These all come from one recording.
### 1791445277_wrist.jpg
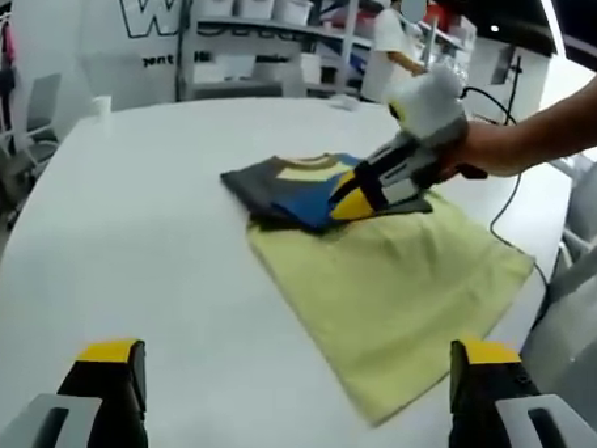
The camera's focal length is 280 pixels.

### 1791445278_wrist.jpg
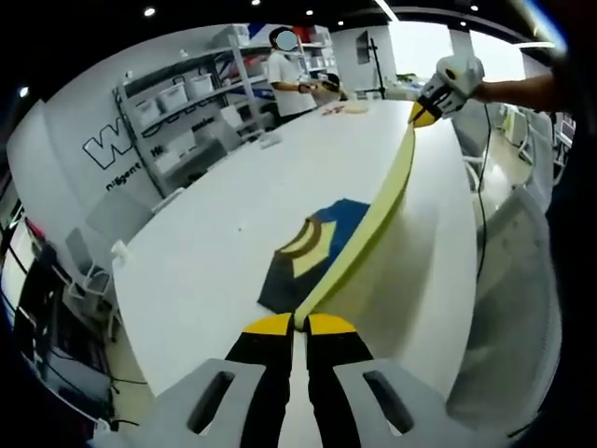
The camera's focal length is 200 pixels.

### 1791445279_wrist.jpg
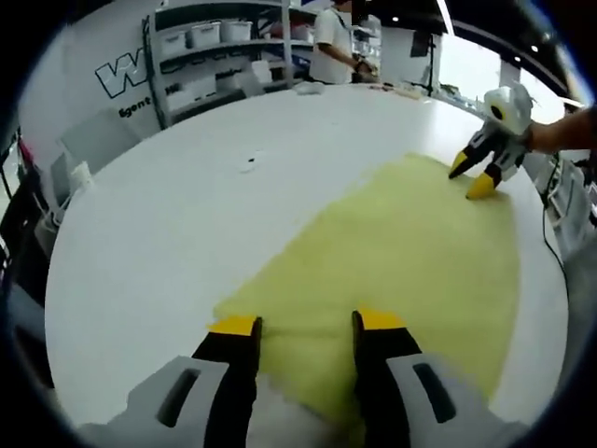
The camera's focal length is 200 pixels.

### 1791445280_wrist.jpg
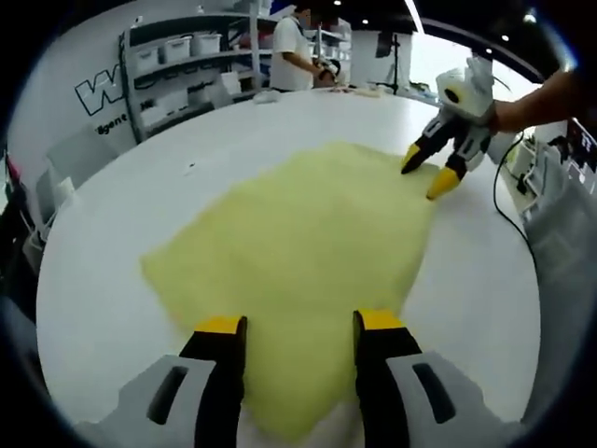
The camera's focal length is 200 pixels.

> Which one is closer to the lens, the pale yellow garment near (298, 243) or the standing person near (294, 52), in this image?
pale yellow garment
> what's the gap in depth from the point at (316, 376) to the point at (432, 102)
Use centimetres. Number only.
207.2
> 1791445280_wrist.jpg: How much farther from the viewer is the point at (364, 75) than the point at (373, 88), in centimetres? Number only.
222.8
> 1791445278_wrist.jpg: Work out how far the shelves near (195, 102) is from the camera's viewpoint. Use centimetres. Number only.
159.0
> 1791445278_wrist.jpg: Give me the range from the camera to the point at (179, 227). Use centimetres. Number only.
63.6
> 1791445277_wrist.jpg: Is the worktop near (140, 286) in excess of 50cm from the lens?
no
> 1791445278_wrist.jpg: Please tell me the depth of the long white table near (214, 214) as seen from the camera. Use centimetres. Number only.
63.2
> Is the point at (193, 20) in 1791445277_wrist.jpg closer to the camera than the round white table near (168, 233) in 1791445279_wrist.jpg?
no
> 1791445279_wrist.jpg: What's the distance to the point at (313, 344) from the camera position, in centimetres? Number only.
10.7
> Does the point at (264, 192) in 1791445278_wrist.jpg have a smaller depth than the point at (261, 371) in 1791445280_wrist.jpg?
no
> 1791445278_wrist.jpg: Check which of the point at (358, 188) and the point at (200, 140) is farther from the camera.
point at (200, 140)
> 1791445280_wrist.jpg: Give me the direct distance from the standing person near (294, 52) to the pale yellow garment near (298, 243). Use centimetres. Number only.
149.1
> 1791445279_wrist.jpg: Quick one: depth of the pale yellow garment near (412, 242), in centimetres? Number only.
16.1
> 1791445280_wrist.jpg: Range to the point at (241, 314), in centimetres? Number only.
12.5
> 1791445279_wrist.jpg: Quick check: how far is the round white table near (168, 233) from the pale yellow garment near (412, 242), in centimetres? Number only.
24.9
